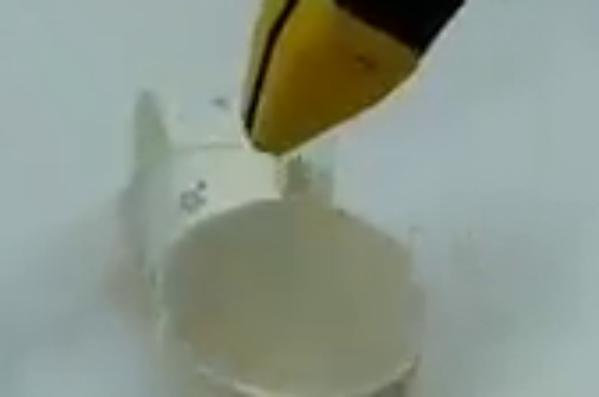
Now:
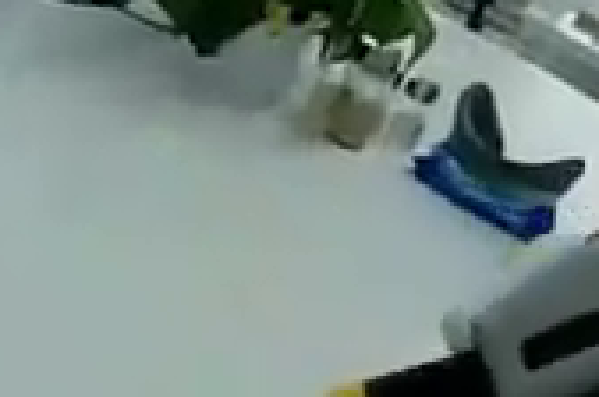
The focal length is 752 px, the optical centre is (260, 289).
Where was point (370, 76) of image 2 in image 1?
out of view
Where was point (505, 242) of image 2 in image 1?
out of view
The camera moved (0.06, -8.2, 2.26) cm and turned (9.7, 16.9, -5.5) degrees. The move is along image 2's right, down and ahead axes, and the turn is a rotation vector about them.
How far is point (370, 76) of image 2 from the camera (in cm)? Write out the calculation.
In image 1: out of view, so can't triangulate
Depth ~ 84.3 cm
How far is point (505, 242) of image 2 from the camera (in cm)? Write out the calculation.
In image 1: out of view, so can't triangulate
Depth ~ 79.6 cm
